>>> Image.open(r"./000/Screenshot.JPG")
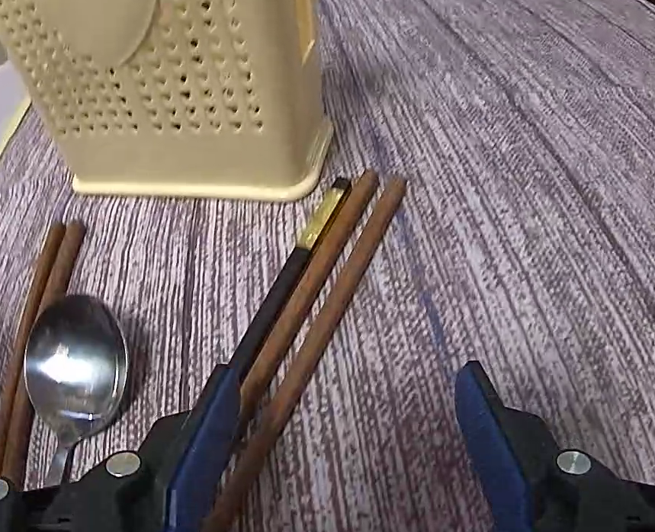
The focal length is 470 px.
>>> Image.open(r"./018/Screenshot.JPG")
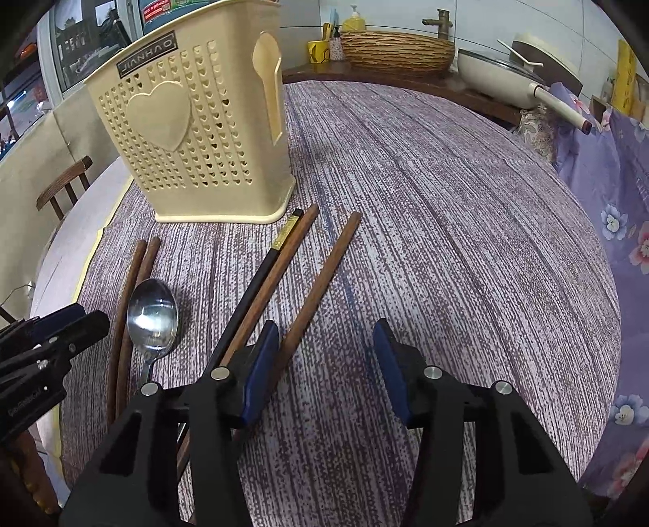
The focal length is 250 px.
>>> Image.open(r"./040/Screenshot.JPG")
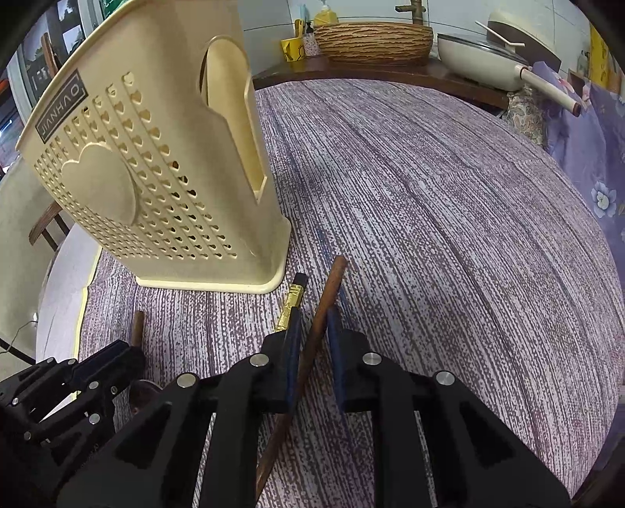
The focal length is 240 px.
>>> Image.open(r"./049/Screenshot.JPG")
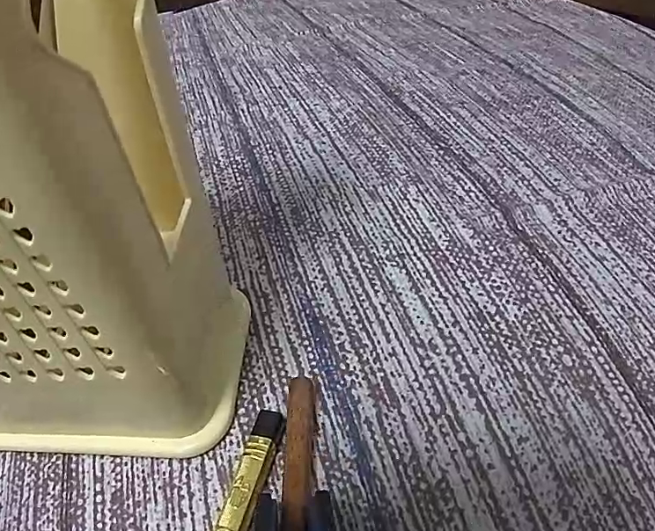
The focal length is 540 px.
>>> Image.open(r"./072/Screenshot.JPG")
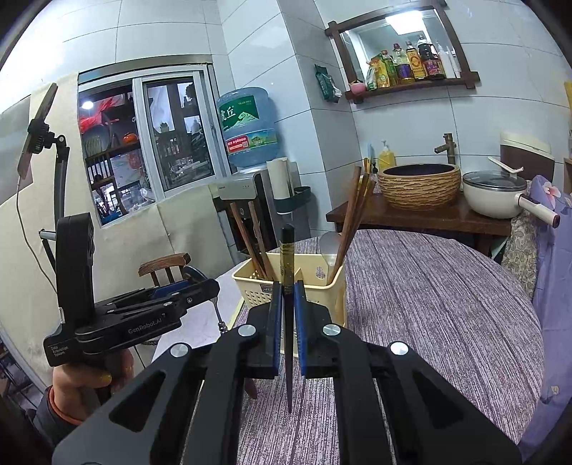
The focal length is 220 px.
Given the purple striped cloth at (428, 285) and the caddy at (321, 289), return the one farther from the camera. purple striped cloth
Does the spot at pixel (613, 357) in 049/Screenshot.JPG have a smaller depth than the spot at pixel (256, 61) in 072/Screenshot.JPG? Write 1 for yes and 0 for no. 1
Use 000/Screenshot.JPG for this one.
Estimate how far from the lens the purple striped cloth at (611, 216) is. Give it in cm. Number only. 17.2
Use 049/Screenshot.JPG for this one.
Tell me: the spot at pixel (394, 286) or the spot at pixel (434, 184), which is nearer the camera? spot at pixel (394, 286)
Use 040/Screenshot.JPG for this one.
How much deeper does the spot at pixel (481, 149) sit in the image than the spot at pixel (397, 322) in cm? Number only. 9.0
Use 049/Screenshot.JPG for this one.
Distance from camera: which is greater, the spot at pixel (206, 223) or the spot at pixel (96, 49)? spot at pixel (206, 223)
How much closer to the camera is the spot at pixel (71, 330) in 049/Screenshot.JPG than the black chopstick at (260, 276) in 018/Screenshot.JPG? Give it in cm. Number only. 4.1
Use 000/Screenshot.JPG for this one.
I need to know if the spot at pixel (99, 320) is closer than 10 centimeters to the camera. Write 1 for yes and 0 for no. 0
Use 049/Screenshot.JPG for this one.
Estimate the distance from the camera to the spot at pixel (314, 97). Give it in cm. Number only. 29.0
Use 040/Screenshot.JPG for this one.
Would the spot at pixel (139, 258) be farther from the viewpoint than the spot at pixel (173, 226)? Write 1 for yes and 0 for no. 1
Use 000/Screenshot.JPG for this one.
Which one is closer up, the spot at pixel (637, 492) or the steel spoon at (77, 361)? spot at pixel (637, 492)
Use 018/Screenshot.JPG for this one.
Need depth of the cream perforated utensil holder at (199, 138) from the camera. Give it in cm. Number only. 12.7
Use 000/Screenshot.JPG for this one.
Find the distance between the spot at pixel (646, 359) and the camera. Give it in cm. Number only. 13.0
